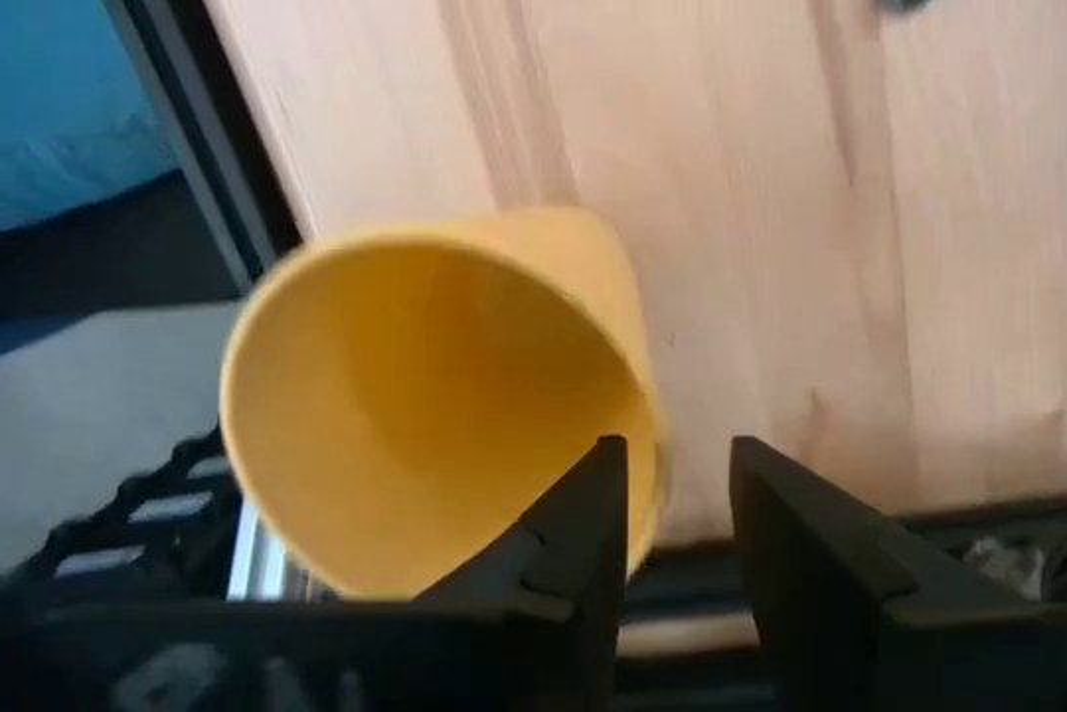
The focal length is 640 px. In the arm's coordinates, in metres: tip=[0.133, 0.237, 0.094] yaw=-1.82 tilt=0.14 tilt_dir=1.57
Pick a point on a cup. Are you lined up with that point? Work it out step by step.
Cup: pixel (421, 398)
Going straight down, the gripper lands at: (704, 293)
Gap right in the image ≈ -0.065 m
Gap up in the image ≈ -0.009 m
Image right, in the arm's axes = (cos(yaw), sin(yaw)) = (cos(-1.82), sin(-1.82)) = (-0.247, -0.969)
Image up, in the arm's axes = (-sin(yaw), cos(yaw)) = (0.969, -0.247)
Move = gap right · image right + gap up · image up = -0.065 · (-0.247, -0.969) + (-0.009) · (0.969, -0.247) = (0.007, 0.065) m
New position = tip + move = (0.133, 0.237) + (0.007, 0.065) = (0.140, 0.302) m
Length of the move = √(0.007² + 0.065²) = 0.065 m
Lined up (within 0.02 m)? 0.065 ≥ 0.02, so no
